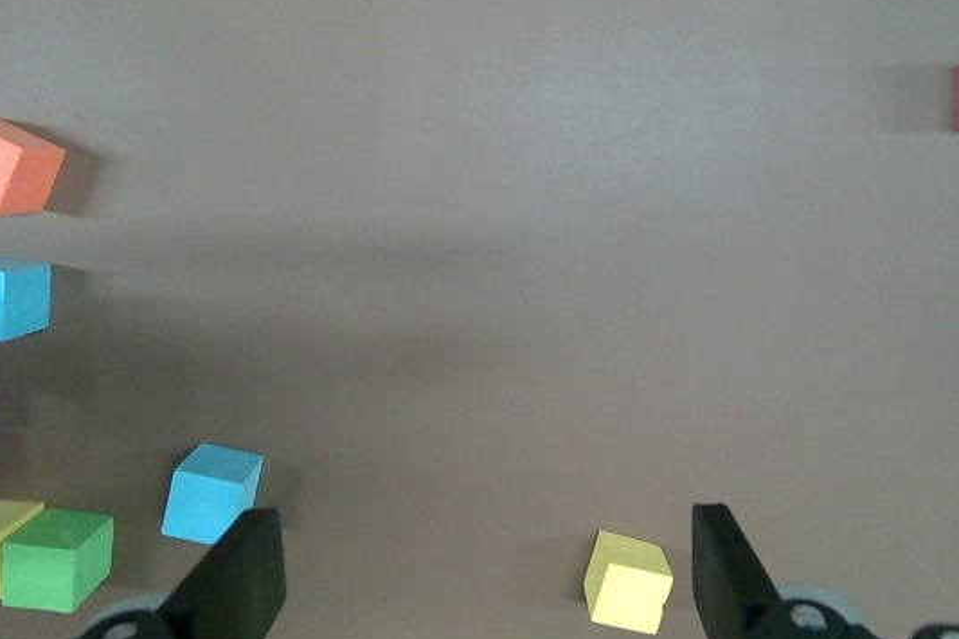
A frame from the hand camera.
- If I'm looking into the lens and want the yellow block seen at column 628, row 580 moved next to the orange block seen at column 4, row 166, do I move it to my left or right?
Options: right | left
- right
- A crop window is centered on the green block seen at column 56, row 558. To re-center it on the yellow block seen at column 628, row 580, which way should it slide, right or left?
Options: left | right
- right
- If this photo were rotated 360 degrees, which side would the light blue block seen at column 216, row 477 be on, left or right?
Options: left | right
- left
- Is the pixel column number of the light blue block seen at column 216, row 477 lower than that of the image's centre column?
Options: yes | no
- yes
